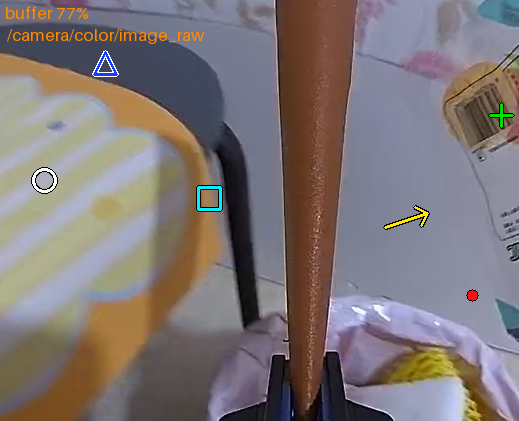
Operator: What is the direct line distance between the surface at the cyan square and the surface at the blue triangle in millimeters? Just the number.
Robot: 125
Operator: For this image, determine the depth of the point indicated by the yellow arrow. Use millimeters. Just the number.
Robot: 622
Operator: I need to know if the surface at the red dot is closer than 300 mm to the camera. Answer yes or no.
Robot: no
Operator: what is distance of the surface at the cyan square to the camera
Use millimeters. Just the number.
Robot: 276
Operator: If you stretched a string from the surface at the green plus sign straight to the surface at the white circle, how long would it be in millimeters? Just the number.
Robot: 199
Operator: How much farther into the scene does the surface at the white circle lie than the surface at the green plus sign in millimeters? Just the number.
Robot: 52
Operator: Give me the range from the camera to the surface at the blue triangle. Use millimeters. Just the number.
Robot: 310
